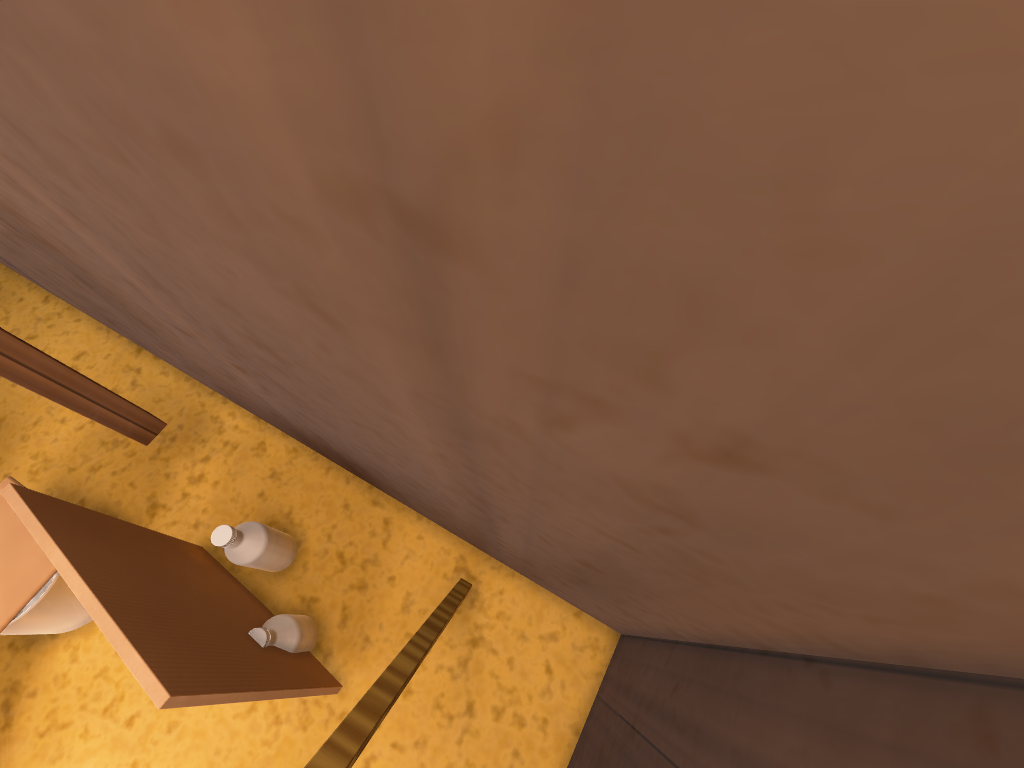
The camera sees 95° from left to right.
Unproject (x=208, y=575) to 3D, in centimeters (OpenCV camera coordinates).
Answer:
(-72.4, 45.7, 113.0)

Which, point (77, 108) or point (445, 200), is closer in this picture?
point (445, 200)

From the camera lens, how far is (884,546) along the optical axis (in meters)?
0.207

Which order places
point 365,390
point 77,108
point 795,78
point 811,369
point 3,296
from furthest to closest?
point 3,296 → point 365,390 → point 77,108 → point 811,369 → point 795,78

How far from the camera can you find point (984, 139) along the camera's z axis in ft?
0.268

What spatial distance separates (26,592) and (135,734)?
0.410 meters

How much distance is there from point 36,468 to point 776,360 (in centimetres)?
194.6

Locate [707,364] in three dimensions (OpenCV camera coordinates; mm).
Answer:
(69, -7, 168)

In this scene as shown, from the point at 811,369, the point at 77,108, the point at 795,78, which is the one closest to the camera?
the point at 795,78

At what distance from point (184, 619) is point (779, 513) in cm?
102.0

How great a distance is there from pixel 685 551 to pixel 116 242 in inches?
24.39

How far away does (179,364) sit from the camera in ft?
4.431

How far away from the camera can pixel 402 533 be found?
1296 mm

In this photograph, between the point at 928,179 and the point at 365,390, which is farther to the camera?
the point at 365,390

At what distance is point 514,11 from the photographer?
0.341ft

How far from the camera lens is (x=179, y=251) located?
397 mm

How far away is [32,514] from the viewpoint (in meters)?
0.812

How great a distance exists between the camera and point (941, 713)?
0.907 feet

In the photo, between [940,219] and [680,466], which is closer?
[940,219]

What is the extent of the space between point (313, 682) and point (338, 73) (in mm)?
1187

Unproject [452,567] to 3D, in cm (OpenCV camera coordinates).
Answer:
(-15.8, 48.7, 125.6)

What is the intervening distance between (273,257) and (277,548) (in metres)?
1.086

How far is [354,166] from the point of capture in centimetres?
17.9
